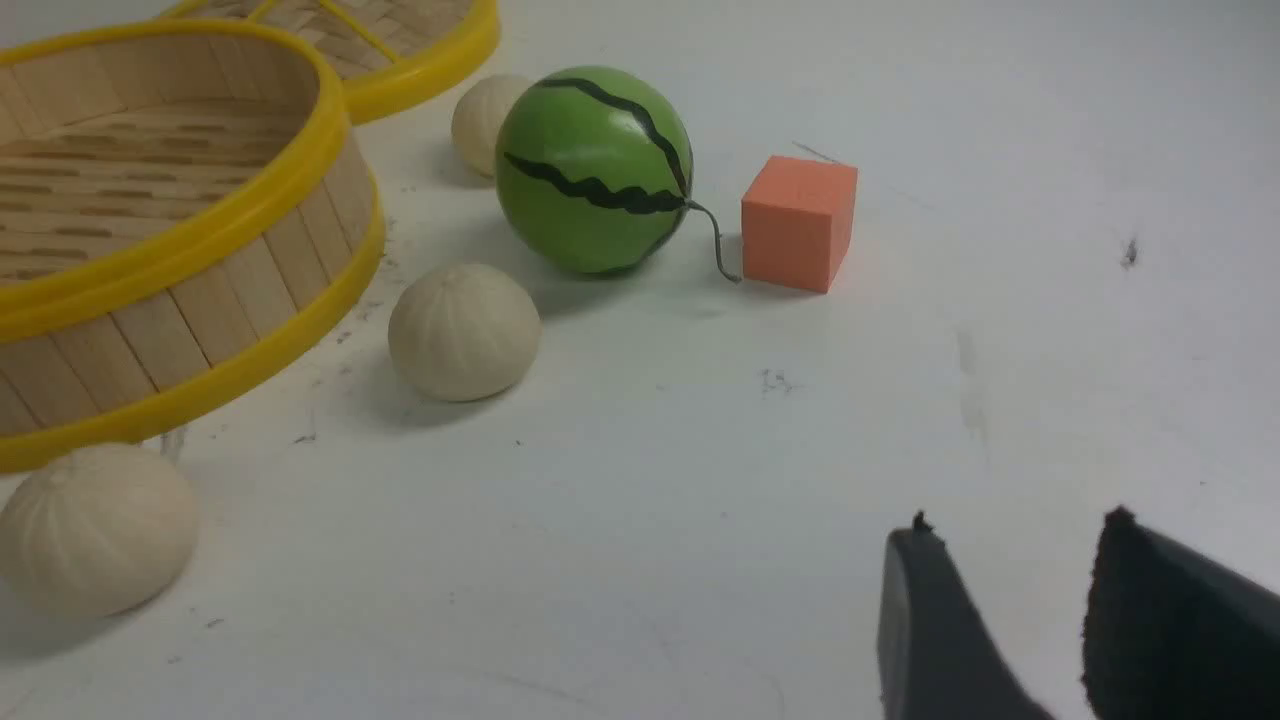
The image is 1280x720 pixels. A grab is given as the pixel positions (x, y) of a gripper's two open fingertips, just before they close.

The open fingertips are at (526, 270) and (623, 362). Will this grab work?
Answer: No

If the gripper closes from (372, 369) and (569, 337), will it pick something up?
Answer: Yes

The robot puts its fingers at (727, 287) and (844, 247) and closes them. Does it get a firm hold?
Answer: No

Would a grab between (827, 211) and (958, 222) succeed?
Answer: No

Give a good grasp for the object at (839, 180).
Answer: [[730, 231], [873, 259]]

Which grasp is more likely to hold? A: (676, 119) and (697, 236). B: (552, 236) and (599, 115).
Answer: B

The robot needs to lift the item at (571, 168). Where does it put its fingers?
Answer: [[483, 174], [699, 179]]

